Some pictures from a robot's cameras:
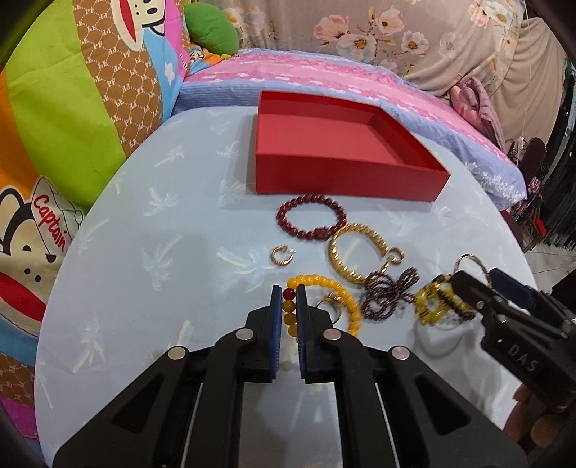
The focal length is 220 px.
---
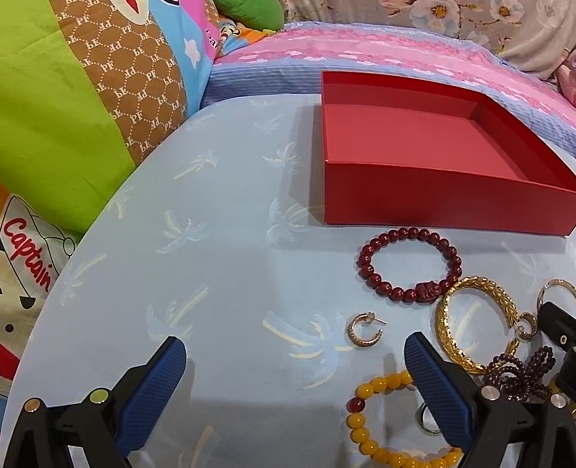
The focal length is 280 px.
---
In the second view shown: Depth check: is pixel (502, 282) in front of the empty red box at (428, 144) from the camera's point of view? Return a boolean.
true

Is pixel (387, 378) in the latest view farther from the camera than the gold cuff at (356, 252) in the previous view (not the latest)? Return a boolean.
false

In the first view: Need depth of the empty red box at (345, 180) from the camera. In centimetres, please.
21.9 cm

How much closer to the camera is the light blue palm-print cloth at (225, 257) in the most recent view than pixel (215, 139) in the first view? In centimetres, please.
12.3 cm

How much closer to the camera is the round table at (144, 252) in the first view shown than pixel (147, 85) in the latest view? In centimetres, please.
11.0 cm

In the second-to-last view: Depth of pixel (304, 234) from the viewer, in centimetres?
19.5 cm

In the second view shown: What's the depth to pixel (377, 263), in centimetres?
16.3 cm

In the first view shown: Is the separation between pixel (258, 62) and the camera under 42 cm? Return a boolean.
false

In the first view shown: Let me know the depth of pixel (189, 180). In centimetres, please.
23.3 cm

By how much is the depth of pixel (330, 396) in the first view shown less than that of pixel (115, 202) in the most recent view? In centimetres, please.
11.5 cm

